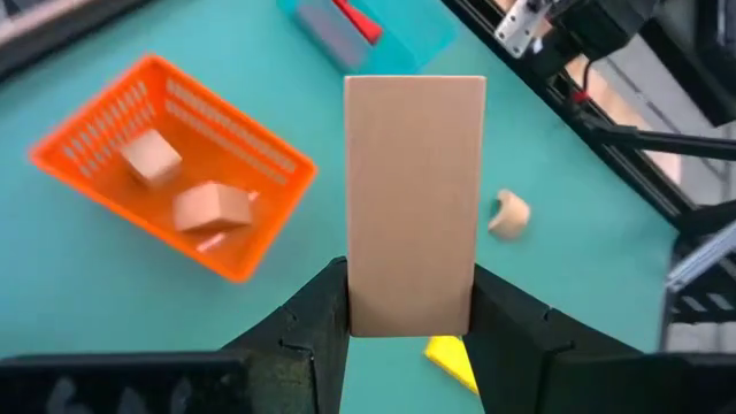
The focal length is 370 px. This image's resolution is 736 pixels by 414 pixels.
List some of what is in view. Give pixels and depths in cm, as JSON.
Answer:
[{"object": "pale tan bar block", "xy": [414, 202], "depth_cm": 8.5}, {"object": "teal tray", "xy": [407, 35], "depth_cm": 46.6}]

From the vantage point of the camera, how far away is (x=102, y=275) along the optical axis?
271 millimetres

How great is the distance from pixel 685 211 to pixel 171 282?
0.744m

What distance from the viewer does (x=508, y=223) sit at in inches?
16.80

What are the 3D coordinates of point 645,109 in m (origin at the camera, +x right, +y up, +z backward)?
(0.511, 0.188, -0.686)

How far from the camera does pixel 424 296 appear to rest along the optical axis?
0.297 ft

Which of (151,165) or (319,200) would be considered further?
(319,200)

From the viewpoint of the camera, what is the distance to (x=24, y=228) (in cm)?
26.0

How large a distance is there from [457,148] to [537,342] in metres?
0.042

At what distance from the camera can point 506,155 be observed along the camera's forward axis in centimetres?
48.9

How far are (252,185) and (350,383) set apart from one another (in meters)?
0.193

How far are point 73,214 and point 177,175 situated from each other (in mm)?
77

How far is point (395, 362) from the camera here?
34.2 cm

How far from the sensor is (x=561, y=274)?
46.7 cm

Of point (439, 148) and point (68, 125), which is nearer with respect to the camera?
point (439, 148)

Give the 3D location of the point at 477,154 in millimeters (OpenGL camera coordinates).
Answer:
(24, 13, -84)

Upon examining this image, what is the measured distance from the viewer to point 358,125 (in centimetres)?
8.2
